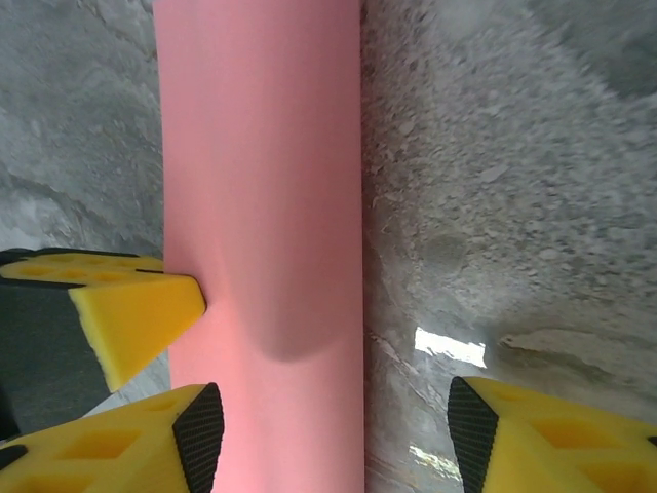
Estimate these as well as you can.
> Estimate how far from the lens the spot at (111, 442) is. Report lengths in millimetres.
About 71 millimetres
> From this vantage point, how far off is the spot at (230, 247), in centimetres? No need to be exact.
About 13 centimetres
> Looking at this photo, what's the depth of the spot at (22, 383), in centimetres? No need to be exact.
About 12 centimetres
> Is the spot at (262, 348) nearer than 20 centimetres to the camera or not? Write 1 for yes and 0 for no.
1
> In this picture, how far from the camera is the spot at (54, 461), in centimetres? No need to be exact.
About 6 centimetres
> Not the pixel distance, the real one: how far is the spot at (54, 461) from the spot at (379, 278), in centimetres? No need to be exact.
About 8 centimetres
